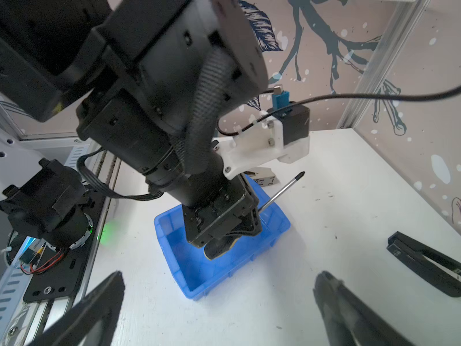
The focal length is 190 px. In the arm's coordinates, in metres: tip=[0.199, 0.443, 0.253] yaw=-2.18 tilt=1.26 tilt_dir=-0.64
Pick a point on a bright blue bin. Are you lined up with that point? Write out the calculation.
Bright blue bin: at (197, 273)
Where the gripper would land if lowered vertically: (205, 344)
Error right in the image ≈ -0.017 m
Error up in the image ≈ 0.086 m
Image right, in the arm's axes = (cos(yaw), sin(yaw)) = (cos(-2.18), sin(-2.18)) = (-0.572, -0.820)
Image up, in the arm's axes = (-sin(yaw), cos(yaw)) = (0.820, -0.572)
Move = error right · image right + error up · image up = -0.017 · (-0.572, -0.820) + 0.086 · (0.820, -0.572) = (0.080, -0.035) m
Target = tip + move = (0.199, 0.443) + (0.080, -0.035) = (0.279, 0.408) m
Distance to move = √(0.080² + (-0.035)²) = 0.087 m
Lined up (within 0.02 m)? 0.087 ≥ 0.02, so no
